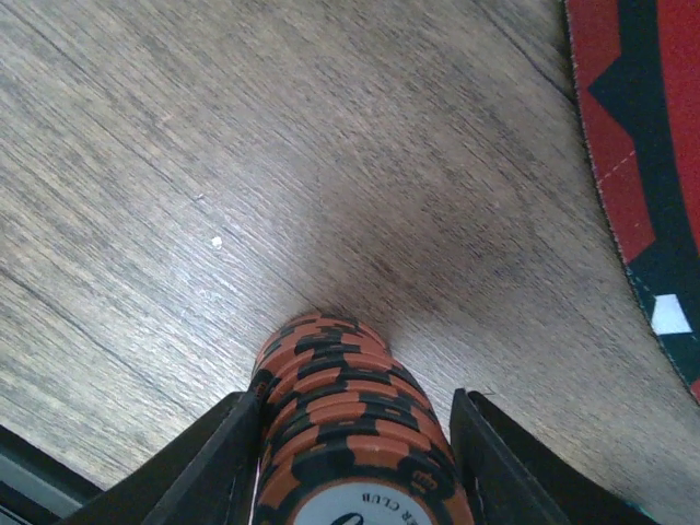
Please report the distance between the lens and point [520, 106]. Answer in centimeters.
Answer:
It's roughly 11.0 centimeters from the lens.
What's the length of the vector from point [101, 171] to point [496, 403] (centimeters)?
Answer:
~13.1 centimeters
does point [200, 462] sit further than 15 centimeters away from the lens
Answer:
No
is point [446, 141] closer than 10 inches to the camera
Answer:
Yes
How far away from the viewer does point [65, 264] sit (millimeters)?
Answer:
About 121 millimeters from the camera.
